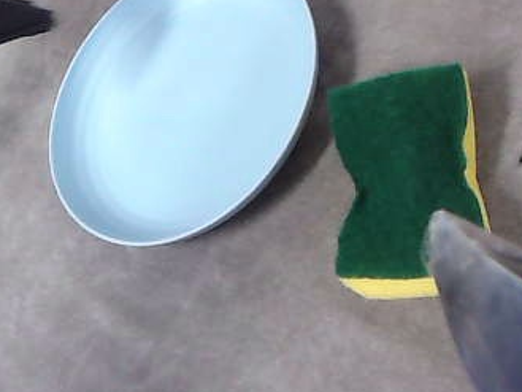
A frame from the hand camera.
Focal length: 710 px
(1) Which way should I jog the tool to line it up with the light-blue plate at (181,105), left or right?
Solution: left
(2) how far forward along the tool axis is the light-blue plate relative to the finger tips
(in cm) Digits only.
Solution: 30.9
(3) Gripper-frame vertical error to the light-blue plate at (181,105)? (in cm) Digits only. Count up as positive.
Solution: -10.0
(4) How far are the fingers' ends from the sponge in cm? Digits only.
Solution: 22.1
